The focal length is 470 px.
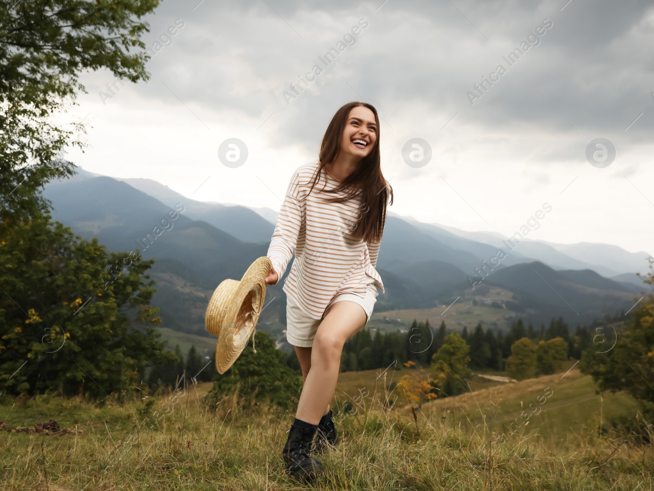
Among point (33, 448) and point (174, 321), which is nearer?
point (33, 448)

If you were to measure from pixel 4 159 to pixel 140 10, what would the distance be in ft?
13.1

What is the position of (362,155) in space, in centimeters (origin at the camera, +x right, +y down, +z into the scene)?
(23, -58, 306)

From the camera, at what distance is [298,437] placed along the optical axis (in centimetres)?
264

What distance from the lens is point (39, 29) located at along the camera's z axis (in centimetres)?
916

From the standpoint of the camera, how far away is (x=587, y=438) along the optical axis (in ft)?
13.2

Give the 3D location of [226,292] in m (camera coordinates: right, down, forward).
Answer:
(-0.50, 0.24, 2.36)

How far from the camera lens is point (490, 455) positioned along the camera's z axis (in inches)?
112

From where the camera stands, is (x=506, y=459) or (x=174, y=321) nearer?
(x=506, y=459)

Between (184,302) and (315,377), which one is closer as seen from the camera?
(315,377)

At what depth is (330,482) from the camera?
2.53m

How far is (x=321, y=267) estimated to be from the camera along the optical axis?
9.77 ft

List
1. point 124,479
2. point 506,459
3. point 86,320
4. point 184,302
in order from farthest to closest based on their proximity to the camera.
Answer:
point 184,302 > point 86,320 > point 506,459 > point 124,479

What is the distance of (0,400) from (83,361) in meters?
8.83

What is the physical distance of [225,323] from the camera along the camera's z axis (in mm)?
2346

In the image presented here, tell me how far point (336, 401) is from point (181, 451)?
1431mm

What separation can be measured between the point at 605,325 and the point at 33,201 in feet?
169

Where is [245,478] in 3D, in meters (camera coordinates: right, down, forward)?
(-0.44, 1.25, 2.54)

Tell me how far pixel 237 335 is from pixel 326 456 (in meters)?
0.93

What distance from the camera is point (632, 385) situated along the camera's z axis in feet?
83.6

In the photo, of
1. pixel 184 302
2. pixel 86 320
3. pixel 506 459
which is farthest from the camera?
pixel 184 302

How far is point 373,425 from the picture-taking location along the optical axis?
150 inches

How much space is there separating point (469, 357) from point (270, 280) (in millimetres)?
56123
